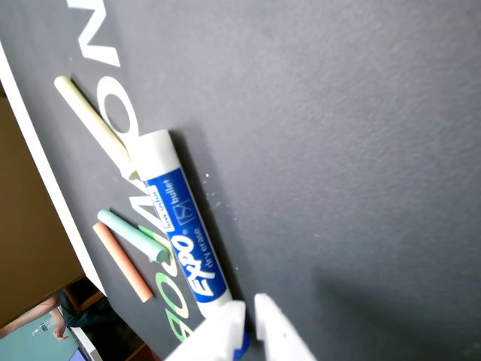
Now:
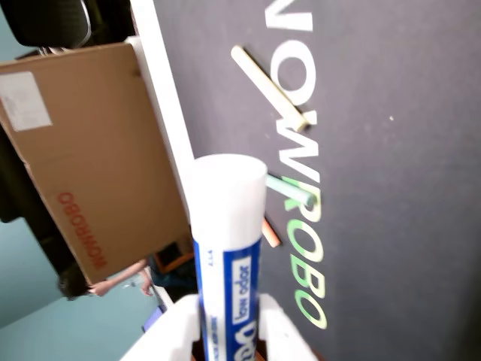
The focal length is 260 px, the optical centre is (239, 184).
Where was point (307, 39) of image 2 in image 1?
[119, 77]
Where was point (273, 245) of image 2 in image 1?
[144, 300]
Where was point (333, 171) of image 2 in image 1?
hidden
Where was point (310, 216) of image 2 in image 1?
[170, 270]
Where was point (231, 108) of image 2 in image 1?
[79, 144]
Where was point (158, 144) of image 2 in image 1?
[36, 174]
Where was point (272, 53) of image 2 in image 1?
[96, 87]
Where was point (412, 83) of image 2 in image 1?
[213, 140]
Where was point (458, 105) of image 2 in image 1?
[255, 168]
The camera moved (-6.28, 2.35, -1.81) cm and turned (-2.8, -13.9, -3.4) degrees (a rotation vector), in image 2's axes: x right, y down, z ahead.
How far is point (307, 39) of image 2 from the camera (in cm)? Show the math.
In image 1: (119, 77)
Lens distortion: small
Corrected for the turn = (119, 77) rotated by (2.8, 13.9, 3.4) degrees = (194, 66)
Shift in x = 194 − 307 = -113 px
Pixels from centre = 194 − 239 = -45 px
Depth = (focal length × move right − pixels from centre × move ahead) / shift = (260 × (-6.28) − (-45) × (-1.81)) / (-113) = (-1632.8 − 81.45) / (-113) = -1714.25 / (-113) = 15.2 cm
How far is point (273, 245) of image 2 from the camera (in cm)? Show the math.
In image 1: (144, 300)
Lens distortion: small
Corrected for the turn = (144, 300) rotated by (2.8, 13.9, 3.4) degrees = (206, 275)
Shift in x = 206 − 273 = -67 px
Pixels from centre = 206 − 239 = -33 px
Depth = (focal length × move right − pixels from centre × move ahead) / shift = (260 × (-6.28) − (-33) × (-1.81)) / (-67) = (-1632.8 − 59.73) / (-67) = -1692.53 / (-67) = 25.3 cm
